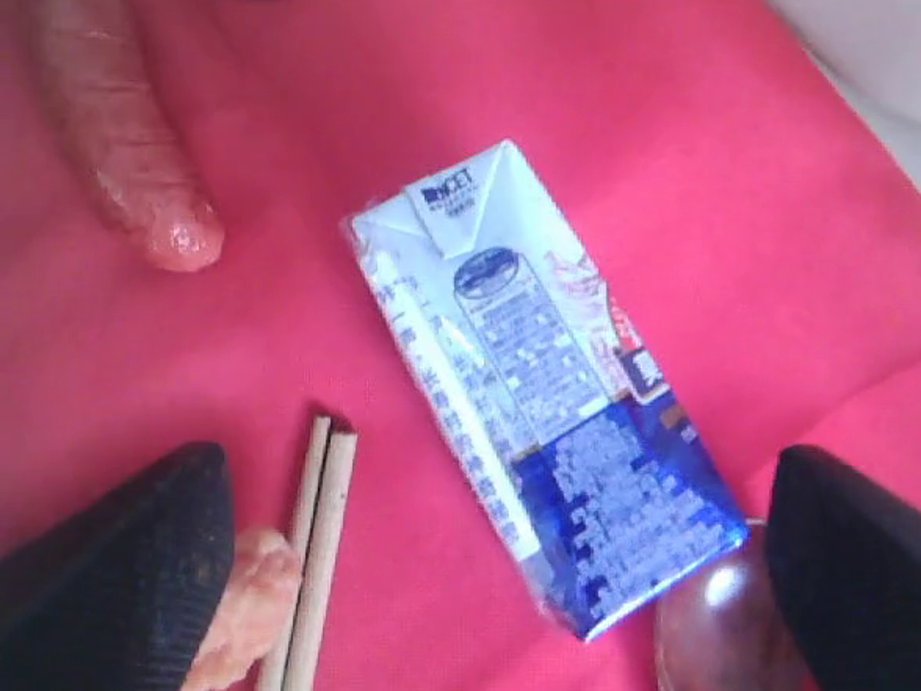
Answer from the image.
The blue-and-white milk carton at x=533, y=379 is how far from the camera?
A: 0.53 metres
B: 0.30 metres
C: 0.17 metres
C
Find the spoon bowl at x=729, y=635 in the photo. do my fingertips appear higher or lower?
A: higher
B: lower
A
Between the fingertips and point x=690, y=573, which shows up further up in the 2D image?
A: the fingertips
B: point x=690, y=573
A
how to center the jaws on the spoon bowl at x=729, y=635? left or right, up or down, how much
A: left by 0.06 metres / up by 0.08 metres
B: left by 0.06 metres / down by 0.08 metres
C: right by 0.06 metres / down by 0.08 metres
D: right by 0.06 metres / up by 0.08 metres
C
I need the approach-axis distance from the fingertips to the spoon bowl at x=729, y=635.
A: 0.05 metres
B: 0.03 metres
A
